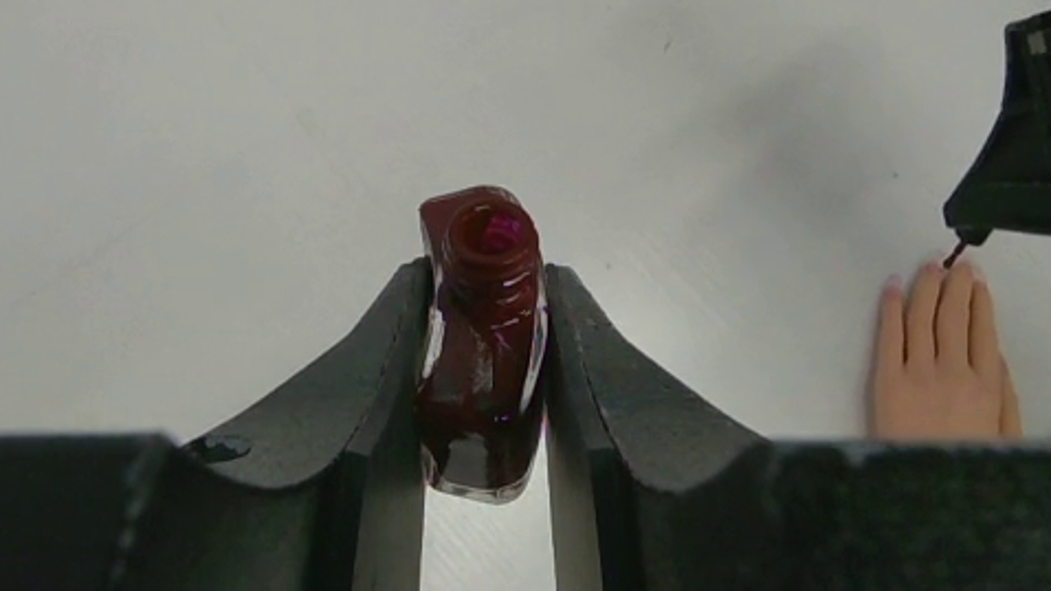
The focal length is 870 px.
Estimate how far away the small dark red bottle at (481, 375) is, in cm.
12.5
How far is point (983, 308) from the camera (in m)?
0.532
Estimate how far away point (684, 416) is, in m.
0.083
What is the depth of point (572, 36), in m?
0.564
